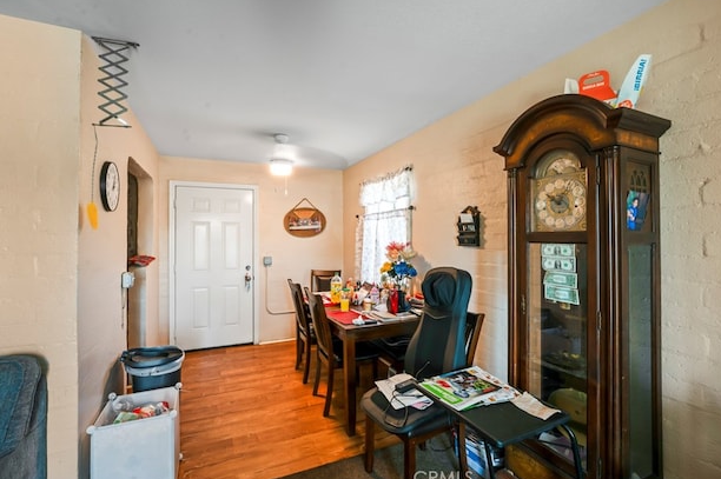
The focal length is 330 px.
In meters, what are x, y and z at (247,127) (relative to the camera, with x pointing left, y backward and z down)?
(1.01, -2.90, -1.00)

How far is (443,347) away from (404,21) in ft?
5.47

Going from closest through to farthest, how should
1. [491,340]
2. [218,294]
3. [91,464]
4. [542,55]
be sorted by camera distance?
[91,464] < [542,55] < [491,340] < [218,294]

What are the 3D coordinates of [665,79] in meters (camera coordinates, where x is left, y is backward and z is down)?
(-1.31, -1.41, -0.69)

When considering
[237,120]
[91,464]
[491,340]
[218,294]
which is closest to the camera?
[91,464]

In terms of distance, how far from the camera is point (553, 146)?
1.49m

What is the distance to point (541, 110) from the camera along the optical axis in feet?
4.95

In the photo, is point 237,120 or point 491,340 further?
point 237,120

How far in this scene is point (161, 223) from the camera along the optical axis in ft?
12.6

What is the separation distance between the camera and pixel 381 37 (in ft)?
5.26

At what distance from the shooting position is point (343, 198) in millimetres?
4714

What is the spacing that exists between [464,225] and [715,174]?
4.26ft

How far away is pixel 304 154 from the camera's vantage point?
12.5 feet

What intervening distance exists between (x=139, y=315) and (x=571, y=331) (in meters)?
3.50

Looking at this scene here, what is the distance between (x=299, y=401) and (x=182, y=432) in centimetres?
86

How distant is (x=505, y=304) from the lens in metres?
2.14

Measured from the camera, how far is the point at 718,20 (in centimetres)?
126

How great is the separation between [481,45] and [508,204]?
2.75ft

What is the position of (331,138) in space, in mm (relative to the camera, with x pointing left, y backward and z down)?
(289, -3235, -1010)

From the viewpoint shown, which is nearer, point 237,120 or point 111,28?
point 111,28

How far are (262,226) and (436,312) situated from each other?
3019 mm

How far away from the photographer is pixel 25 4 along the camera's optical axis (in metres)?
1.36

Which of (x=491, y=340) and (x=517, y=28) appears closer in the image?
(x=517, y=28)
